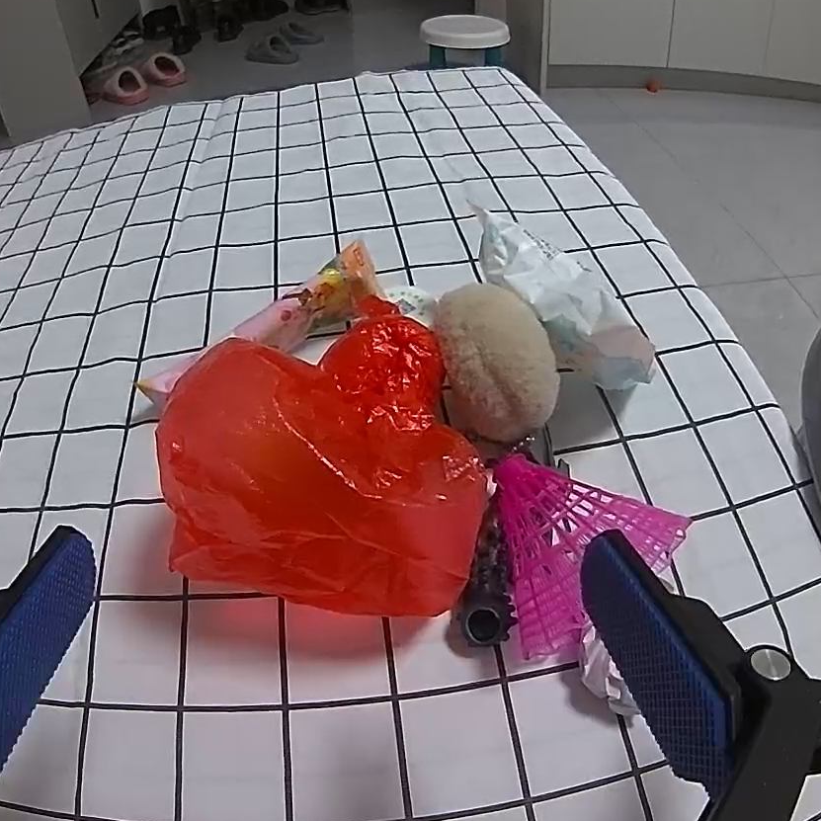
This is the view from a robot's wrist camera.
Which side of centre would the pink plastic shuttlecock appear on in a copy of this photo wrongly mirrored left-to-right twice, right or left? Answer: right
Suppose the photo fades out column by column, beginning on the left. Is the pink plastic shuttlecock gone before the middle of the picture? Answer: no
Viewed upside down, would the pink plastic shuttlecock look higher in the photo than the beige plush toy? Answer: yes
